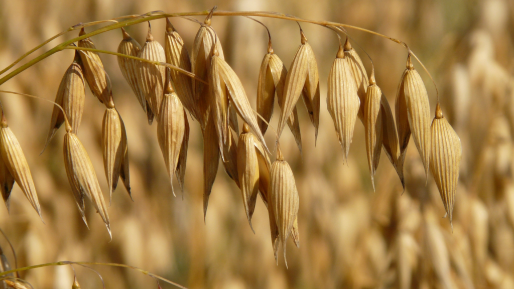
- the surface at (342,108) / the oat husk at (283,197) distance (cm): 2.3
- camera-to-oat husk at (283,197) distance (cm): 9.4
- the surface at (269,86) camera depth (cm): 10.1
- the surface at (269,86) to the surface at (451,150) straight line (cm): 4.2
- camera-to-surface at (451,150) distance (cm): 9.7
